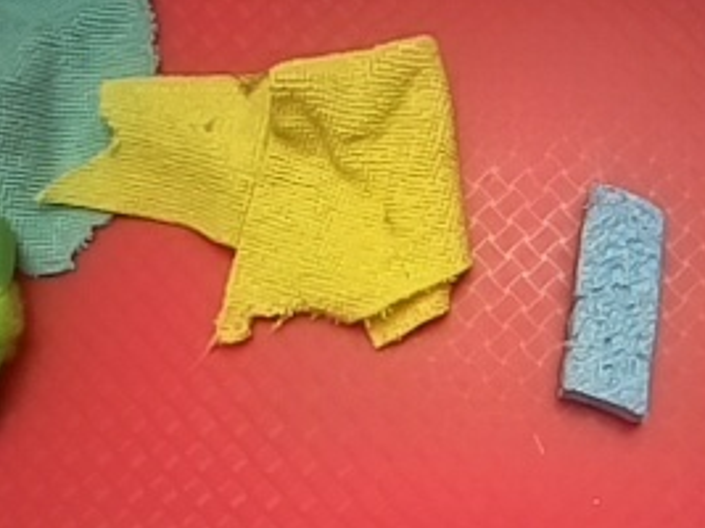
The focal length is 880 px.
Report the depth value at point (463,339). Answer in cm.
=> 28.5 centimetres
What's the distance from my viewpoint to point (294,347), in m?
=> 0.294 metres
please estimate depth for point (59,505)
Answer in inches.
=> 11.6 inches
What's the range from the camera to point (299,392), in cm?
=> 29.0 centimetres
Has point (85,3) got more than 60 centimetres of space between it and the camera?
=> no
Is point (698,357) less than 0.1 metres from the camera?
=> no
